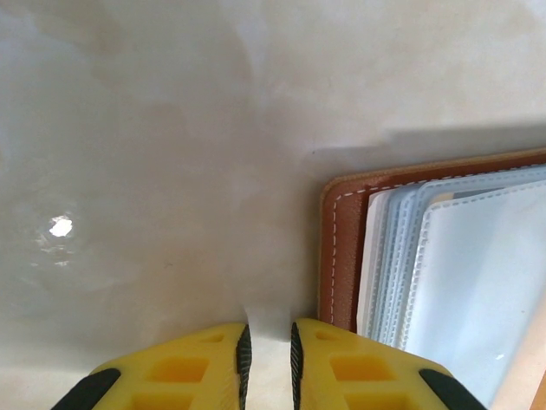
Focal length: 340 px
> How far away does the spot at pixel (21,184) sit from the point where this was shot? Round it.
0.06 meters or so.
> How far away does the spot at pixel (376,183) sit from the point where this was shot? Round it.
0.08 meters or so.
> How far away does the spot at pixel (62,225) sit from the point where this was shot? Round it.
0.07 meters or so.
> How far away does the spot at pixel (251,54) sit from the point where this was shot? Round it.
0.06 meters or so.
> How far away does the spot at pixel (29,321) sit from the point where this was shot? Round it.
0.07 meters or so.
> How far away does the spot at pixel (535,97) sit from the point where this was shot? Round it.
0.08 meters or so.
